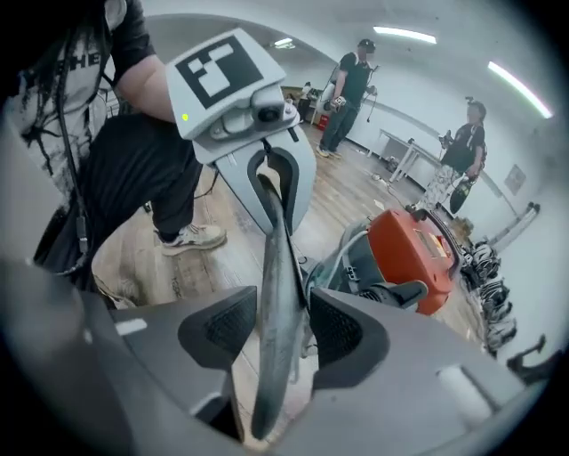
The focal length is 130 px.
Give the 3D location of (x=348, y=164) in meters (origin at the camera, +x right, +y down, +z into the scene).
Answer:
(0.983, -0.905, 1.832)

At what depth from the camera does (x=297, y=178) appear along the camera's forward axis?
0.450 feet

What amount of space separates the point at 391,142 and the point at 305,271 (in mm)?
4447

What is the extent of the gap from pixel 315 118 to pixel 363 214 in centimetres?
519.0

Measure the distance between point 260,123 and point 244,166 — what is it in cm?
4.4

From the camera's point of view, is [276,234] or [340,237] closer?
[276,234]

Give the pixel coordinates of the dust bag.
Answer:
(277,293)

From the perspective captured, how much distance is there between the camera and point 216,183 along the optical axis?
32.06 inches

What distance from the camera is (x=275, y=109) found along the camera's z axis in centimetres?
9.4

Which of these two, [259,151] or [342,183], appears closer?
[259,151]

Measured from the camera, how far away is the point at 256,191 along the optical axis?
13.5 centimetres

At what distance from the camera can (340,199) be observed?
3.385ft

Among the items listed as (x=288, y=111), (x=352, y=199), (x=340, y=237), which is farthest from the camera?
(x=352, y=199)

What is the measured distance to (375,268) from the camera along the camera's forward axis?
197 millimetres

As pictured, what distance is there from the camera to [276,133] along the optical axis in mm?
122

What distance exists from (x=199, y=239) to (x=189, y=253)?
0.090 meters

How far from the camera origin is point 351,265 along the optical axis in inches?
9.12

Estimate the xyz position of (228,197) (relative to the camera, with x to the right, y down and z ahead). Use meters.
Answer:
(-0.335, -0.158, 0.757)
